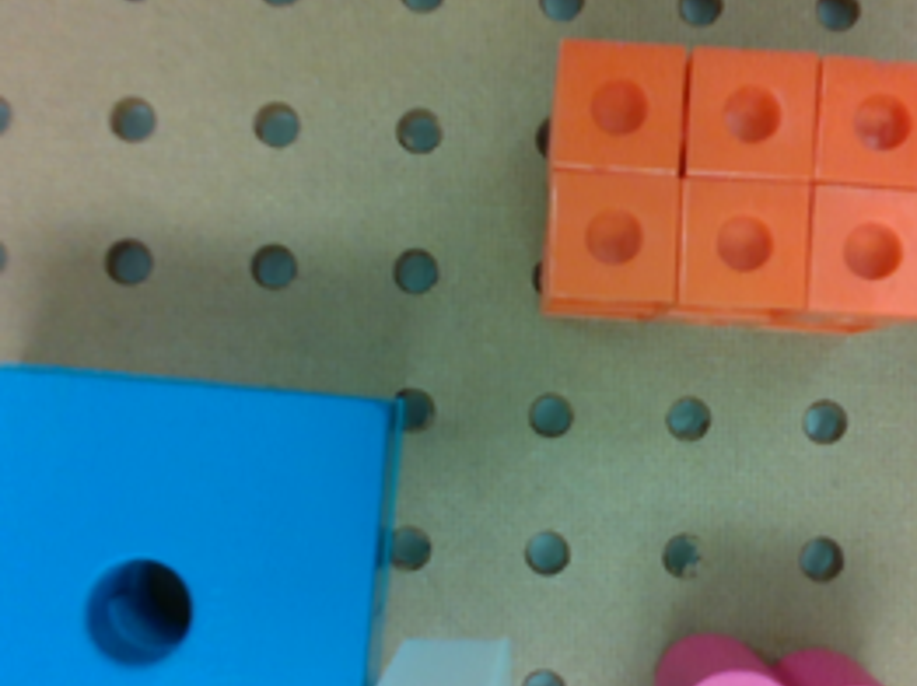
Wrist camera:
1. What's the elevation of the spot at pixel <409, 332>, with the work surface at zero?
It's 0.0 centimeters up.
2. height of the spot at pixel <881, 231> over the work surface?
It's 3.7 centimeters up.
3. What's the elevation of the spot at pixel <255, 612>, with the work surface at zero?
It's 3.0 centimeters up.
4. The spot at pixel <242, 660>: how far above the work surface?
It's 3.0 centimeters up.
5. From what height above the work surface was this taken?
It's 19.1 centimeters up.
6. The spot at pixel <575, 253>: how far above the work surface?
Its height is 3.8 centimeters.
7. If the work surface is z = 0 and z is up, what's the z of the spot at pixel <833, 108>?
Its height is 3.8 centimeters.
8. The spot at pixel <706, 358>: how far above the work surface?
Its height is 0.0 centimeters.
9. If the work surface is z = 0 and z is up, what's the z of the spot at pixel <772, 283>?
Its height is 3.8 centimeters.
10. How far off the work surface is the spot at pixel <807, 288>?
Its height is 3.8 centimeters.
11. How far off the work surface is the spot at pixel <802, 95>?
Its height is 3.8 centimeters.
